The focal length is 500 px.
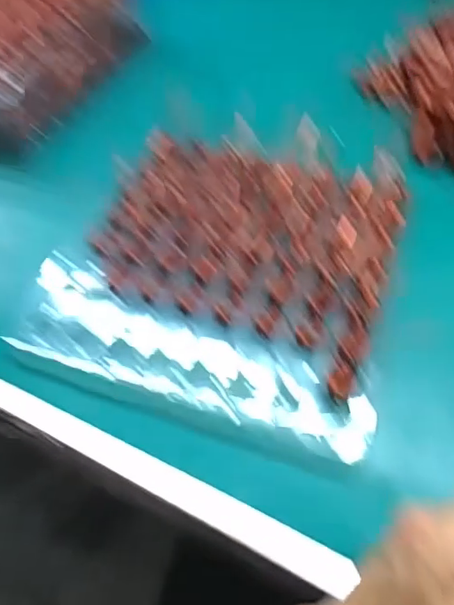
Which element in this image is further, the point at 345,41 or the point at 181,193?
the point at 345,41

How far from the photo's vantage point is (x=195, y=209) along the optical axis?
468mm

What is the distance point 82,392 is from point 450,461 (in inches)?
10.72

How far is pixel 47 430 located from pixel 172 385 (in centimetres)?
9.7

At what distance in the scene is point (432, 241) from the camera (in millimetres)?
445

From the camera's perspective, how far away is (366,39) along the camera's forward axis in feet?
2.04

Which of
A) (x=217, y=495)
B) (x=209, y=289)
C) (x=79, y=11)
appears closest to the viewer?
(x=217, y=495)

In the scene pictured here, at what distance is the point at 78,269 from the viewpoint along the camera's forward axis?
0.44 metres

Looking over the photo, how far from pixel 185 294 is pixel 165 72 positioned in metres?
0.35

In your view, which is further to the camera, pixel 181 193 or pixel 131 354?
pixel 181 193

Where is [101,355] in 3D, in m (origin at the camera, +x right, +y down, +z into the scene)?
(-0.098, 0.041, 0.391)

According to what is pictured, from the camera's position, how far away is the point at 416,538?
24.0cm

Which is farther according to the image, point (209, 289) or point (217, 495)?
point (209, 289)

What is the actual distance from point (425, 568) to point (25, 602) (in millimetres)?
973

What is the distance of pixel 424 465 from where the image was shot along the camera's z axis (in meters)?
0.34

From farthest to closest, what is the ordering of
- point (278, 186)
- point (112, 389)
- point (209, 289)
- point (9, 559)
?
1. point (9, 559)
2. point (278, 186)
3. point (209, 289)
4. point (112, 389)

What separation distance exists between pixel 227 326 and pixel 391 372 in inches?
5.16

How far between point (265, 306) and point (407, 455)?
151 mm

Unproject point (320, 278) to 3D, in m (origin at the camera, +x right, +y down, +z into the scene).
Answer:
(0.079, -0.020, 0.422)

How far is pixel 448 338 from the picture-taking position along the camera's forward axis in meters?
0.40

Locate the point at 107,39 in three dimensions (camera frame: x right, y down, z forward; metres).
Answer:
(-0.146, -0.322, 0.612)

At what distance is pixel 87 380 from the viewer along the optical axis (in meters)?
0.38

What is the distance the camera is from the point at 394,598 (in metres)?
0.23
